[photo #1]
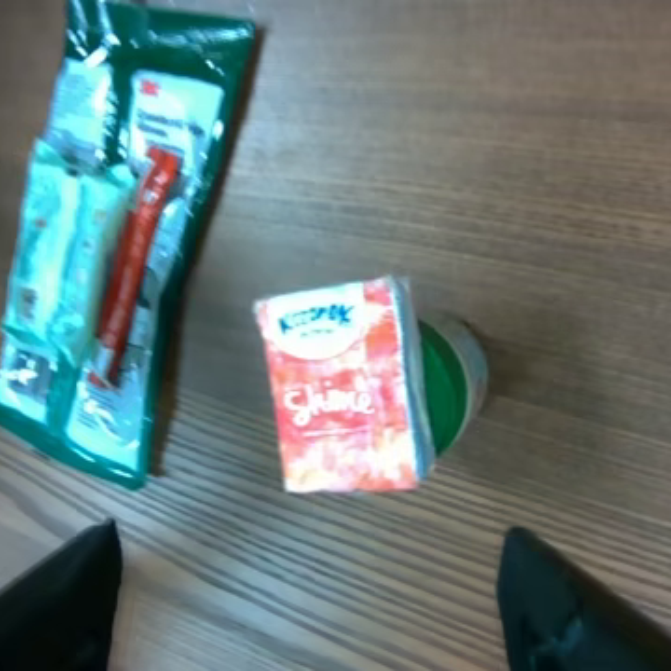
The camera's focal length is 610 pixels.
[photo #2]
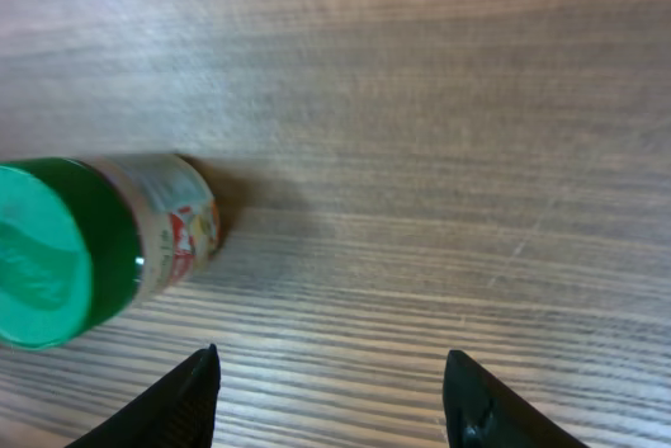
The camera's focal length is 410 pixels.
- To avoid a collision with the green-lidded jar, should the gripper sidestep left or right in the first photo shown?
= left
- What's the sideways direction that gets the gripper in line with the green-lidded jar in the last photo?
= left
